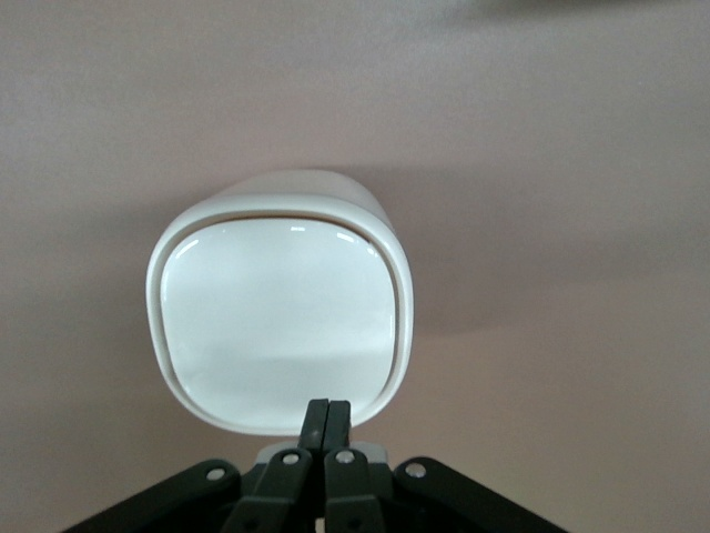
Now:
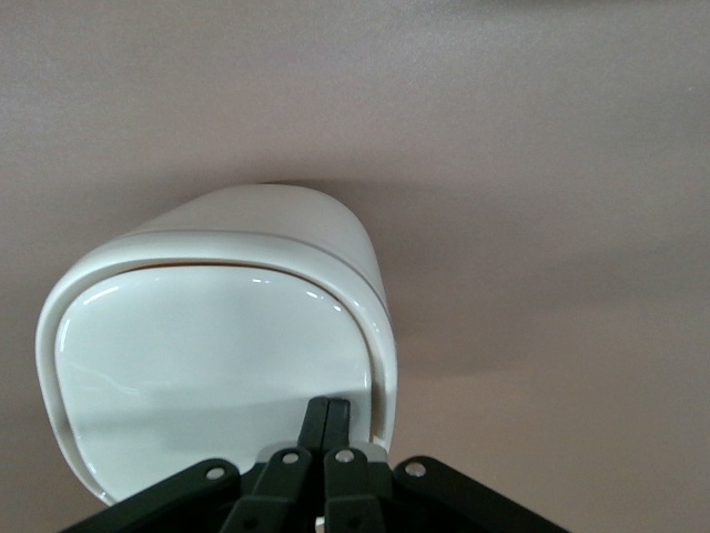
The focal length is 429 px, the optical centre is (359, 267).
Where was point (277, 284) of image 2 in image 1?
[328, 228]
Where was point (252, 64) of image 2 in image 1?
[284, 72]
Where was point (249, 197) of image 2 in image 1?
[287, 178]
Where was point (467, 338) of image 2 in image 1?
[466, 298]
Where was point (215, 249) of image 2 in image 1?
[283, 204]
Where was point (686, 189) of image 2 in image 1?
[642, 165]
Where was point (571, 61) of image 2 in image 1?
[543, 63]
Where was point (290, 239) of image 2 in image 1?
[333, 198]
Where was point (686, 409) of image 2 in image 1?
[655, 357]
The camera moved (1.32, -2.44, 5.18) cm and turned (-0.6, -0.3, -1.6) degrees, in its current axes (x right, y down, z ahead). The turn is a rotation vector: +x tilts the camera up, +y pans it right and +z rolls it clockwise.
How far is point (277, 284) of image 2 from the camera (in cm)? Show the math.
Same point in image 1: (328, 228)
Lens distortion: small
Corrected for the turn = (328, 228) rotated by (0.6, 0.3, 1.6) degrees = (331, 223)
Shift in y = 223 - 284 = -61 px
Pixels from centre = 223 - 267 = -44 px
Depth = (focal length × move down - pixels from centre × move ahead) / shift = (429 × (-2.44) - (-44) × 5.18) / (-61) = (-1046.76 - (-227.92)) / (-61) = -818.84 / (-61) = 13.4 cm
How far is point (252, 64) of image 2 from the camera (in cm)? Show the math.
Same point in image 1: (284, 72)
Lens distortion: small
Corrected for the turn = (284, 72) rotated by (0.6, 0.3, 1.6) degrees = (292, 65)
Shift in x = 292 - 252 = 40 px
Pixels from centre = 292 - 359 = -67 px
Depth = (focal length × move right - pixels from centre × move ahead) / shift = (429 × 1.32 - (-67) × 5.18) / 40 = (566.28 - (-347.06)) / 40 = 913.34 / 40 = 22.8 cm
